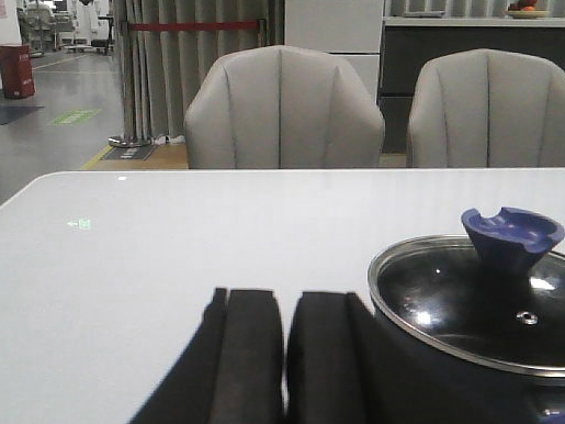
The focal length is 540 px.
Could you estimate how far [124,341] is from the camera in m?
0.454

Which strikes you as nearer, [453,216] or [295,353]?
[295,353]

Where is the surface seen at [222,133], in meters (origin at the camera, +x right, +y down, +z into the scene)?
(-0.145, -0.189, 1.296)

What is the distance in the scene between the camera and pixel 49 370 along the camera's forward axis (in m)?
0.416

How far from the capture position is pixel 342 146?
1.316 metres

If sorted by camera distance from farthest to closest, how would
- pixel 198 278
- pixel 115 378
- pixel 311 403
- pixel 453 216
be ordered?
1. pixel 453 216
2. pixel 198 278
3. pixel 115 378
4. pixel 311 403

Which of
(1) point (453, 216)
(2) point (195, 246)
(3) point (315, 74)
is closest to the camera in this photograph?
(2) point (195, 246)

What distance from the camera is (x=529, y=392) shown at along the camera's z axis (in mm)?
280

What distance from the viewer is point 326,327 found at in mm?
101

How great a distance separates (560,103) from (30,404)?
1.311 metres

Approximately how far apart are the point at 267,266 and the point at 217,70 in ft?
2.787

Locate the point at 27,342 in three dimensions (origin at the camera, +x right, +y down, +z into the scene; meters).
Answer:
(-0.208, 0.106, 0.451)

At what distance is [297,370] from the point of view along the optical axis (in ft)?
0.304

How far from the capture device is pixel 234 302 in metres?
0.106

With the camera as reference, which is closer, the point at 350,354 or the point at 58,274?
the point at 350,354

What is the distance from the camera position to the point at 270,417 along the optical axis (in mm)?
80

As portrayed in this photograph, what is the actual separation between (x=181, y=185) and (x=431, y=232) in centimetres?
38.3

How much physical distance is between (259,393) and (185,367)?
13 mm

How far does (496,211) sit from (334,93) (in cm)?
67.2

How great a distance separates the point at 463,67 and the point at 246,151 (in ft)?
1.918

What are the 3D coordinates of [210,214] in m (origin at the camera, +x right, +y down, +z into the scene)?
(-0.097, 0.004, 0.719)

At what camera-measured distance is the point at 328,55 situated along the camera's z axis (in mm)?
1375

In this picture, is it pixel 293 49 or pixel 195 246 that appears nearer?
pixel 195 246
